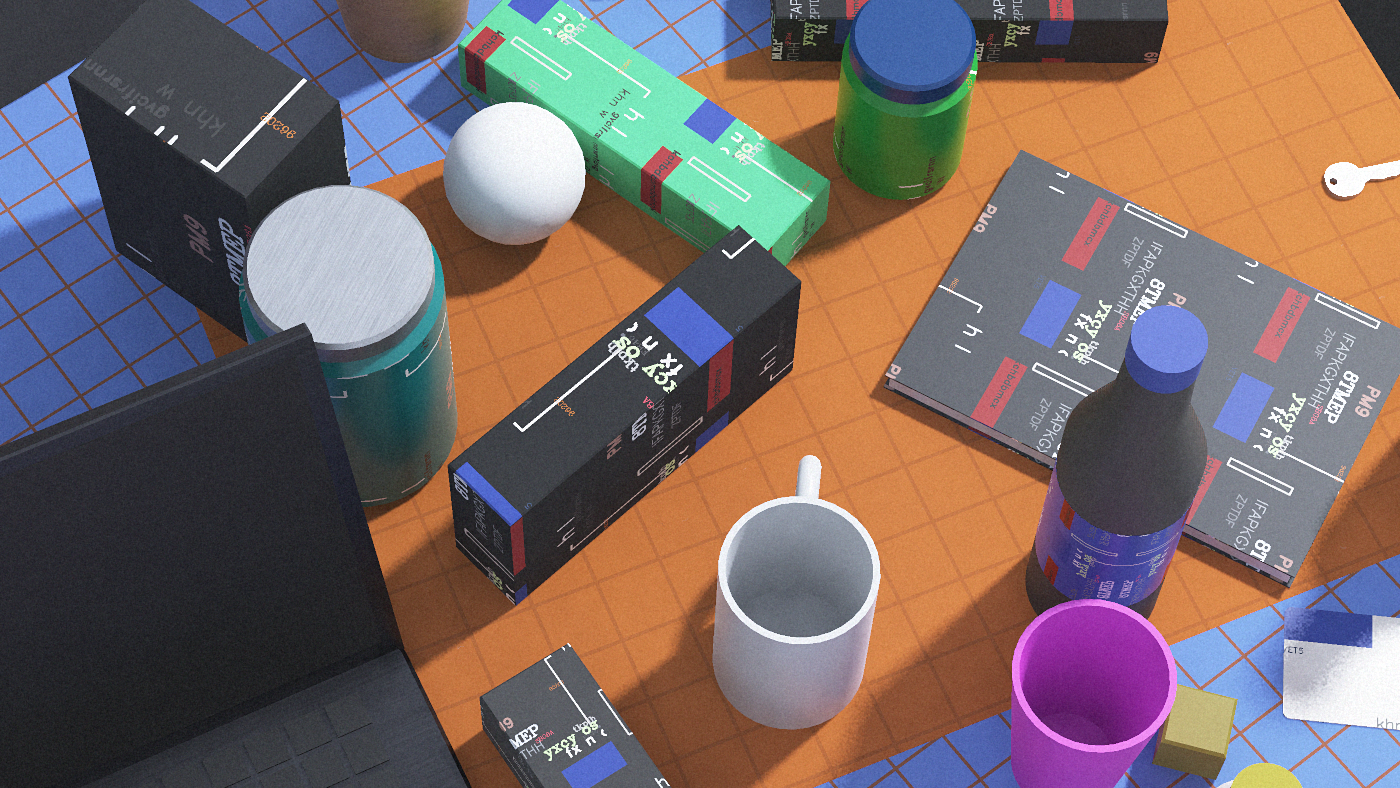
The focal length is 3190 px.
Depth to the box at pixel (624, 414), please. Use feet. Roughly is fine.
I'd estimate 5 feet.

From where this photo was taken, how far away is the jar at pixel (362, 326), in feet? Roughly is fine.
4 feet or so.

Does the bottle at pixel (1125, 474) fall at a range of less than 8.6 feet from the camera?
yes

